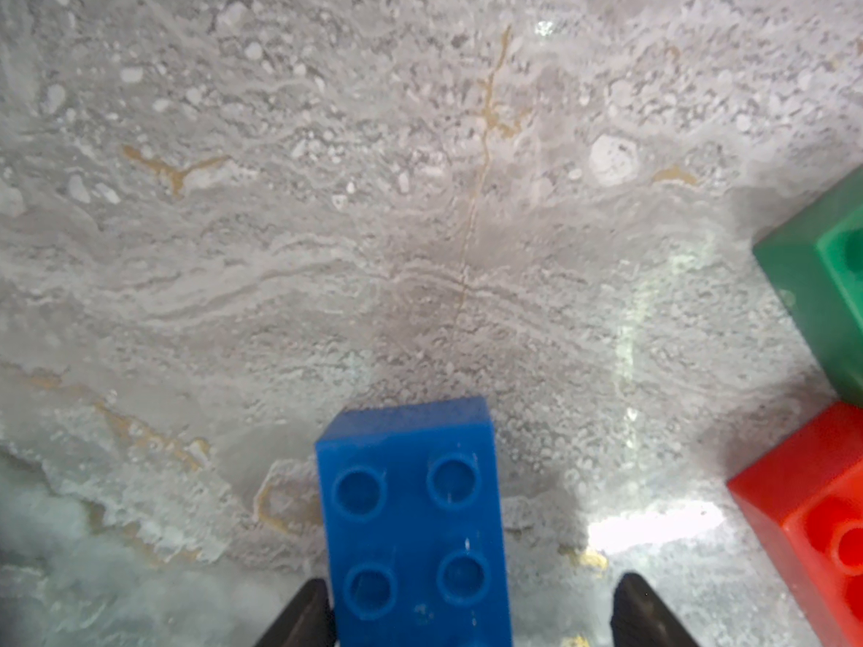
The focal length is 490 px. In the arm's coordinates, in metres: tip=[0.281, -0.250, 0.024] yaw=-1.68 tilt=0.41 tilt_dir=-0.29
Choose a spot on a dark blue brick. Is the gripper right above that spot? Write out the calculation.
Dark blue brick: at (416, 556)
Spot straight below the gripper: (476, 598)
Error right in the image ≈ -0.011 m
Error up in the image ≈ 0.012 m
Image right, in the arm's axes = (cos(yaw), sin(yaw)) = (cos(-1.68), sin(-1.68)) = (-0.109, -0.994)
Image up, in the arm's axes = (-sin(yaw), cos(yaw)) = (0.994, -0.109)
Move = error right × image right + error up × image up = -0.011 × (-0.109, -0.994) + 0.012 × (0.994, -0.109) = (0.013, 0.010) m
Goal = tip + move = (0.281, -0.250) + (0.013, 0.010) = (0.294, -0.240) m
Distance to move = √(0.013² + 0.010²) = 0.016 m
Lined up (within 0.02 m)? 0.016 < 0.02, so yes
